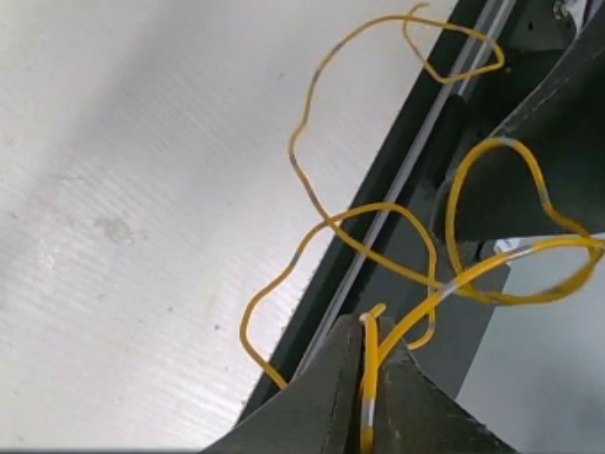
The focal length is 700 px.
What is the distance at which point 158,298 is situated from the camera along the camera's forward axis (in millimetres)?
340

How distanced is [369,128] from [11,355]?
0.763 ft

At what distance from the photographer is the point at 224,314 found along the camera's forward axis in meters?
0.365

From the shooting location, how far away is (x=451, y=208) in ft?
0.513

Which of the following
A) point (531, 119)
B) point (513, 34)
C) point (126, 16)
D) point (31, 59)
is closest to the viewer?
point (531, 119)

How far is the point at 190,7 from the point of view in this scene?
338mm

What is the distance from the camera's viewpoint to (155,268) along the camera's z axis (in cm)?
33.8

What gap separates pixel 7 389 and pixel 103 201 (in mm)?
88

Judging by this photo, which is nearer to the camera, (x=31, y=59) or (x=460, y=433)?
(x=460, y=433)

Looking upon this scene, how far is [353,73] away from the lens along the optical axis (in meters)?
0.410

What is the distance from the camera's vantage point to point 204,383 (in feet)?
1.186

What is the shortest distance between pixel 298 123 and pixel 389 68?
80 mm

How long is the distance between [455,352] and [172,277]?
0.762ft

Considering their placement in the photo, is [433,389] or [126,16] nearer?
[433,389]

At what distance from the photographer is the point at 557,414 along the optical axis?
1.963 ft

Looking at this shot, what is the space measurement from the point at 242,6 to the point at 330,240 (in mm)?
138

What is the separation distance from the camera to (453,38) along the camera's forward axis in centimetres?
46.4

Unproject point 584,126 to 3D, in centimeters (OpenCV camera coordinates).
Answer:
(6.9, -2.5, 16.5)

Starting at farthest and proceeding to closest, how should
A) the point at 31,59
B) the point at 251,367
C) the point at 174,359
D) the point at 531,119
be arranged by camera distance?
1. the point at 251,367
2. the point at 174,359
3. the point at 31,59
4. the point at 531,119

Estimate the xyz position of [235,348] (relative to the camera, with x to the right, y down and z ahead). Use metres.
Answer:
(-0.035, 0.064, 0.371)

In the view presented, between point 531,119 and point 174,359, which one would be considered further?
point 174,359

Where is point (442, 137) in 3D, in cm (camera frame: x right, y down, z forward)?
(9.4, -6.0, 46.2)

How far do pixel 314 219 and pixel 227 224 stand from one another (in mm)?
59
